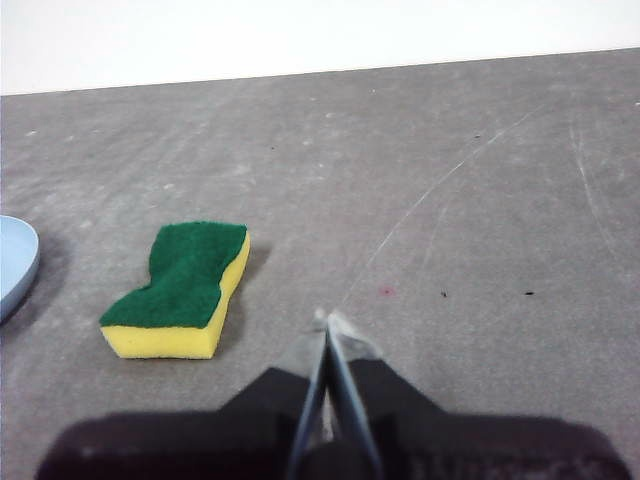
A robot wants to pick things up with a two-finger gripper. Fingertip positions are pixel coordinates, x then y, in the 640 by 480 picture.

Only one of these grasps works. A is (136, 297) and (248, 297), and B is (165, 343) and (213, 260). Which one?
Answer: A

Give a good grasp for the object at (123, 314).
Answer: [[143, 279], [245, 307]]

